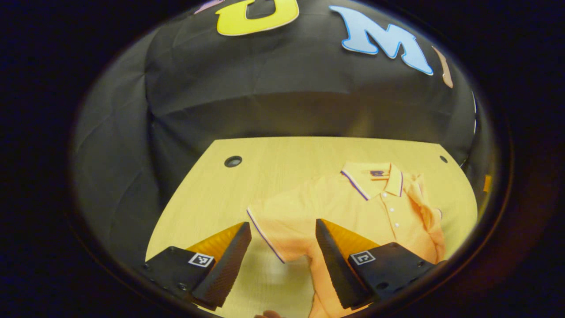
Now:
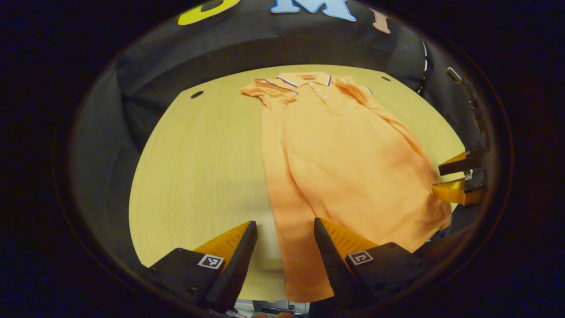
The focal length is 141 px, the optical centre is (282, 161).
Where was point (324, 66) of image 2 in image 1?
[387, 141]
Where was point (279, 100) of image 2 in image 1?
hidden
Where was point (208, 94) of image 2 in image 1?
[247, 168]
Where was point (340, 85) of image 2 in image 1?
[413, 199]
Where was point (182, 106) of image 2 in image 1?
[211, 174]
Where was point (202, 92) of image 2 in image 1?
[240, 159]
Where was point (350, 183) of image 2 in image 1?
out of view
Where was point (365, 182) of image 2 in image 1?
out of view
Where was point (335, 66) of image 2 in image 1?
[398, 142]
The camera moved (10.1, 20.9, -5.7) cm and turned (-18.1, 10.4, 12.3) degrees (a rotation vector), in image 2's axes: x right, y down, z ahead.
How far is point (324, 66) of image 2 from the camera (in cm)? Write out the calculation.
Match in image 1: (387, 141)
Lens distortion: too large to triangulate
Depth ≈ 50.6 cm
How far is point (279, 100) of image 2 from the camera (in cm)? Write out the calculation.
Match in image 1: hidden, so can't triangulate
Depth ≈ 30.0 cm
